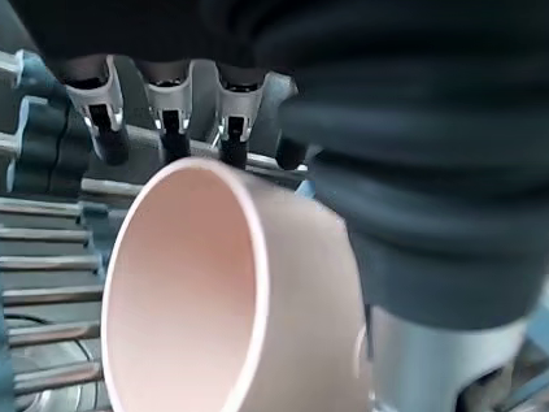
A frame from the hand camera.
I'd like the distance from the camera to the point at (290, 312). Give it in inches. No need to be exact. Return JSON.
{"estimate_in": 3}
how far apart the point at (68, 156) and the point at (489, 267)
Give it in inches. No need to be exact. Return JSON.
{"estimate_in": 6}
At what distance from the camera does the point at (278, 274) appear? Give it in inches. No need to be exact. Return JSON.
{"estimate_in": 3}
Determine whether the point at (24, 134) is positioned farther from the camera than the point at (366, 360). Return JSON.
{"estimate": true}
